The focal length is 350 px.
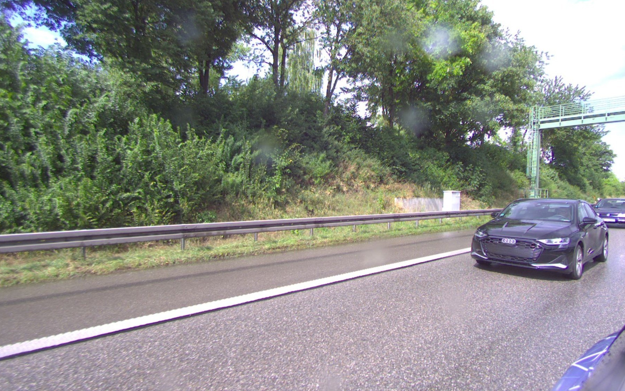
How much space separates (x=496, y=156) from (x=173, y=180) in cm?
3562

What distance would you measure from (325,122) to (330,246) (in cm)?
1125

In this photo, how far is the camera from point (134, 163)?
985 centimetres

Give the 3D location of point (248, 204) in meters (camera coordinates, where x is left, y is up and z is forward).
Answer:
(2.41, -0.33, 12.93)

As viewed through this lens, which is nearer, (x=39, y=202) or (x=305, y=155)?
(x=39, y=202)

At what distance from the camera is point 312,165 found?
53.6 ft

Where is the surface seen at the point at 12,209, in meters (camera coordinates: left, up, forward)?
(7.10, -0.31, 8.05)

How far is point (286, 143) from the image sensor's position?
17.3 meters

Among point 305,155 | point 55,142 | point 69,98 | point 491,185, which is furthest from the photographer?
point 491,185

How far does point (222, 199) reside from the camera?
12709mm

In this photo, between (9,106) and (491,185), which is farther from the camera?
(491,185)

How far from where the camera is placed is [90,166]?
981cm

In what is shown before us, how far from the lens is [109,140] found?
9697 millimetres

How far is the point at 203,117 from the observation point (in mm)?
15916

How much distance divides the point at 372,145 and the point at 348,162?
2.86 meters

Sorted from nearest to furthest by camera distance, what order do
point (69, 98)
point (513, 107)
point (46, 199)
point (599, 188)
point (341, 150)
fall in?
point (46, 199)
point (69, 98)
point (341, 150)
point (513, 107)
point (599, 188)

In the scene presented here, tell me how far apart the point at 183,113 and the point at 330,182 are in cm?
756

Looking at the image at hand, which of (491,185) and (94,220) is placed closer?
(94,220)

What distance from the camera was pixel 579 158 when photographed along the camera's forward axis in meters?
52.0

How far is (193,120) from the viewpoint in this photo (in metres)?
13.8

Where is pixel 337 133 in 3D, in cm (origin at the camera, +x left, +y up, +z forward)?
(-150, 362, 2113)

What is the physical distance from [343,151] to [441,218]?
6.73m

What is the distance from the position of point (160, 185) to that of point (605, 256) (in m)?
11.4
